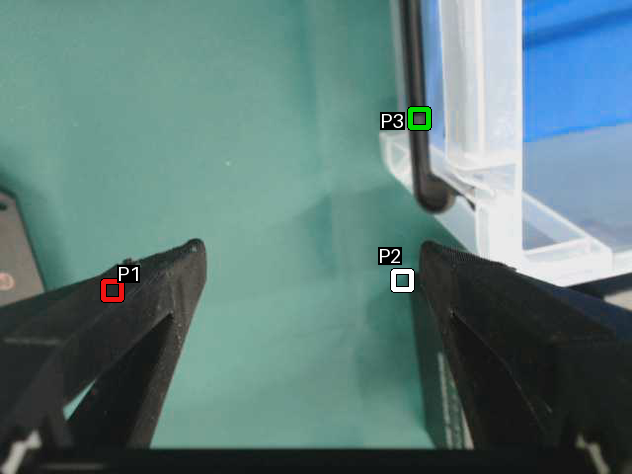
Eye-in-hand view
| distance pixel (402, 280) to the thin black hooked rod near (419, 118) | 15.9 cm |
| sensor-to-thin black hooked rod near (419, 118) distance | 29.5 cm |
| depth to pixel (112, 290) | 12.1 cm |
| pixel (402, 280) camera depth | 42.9 cm |
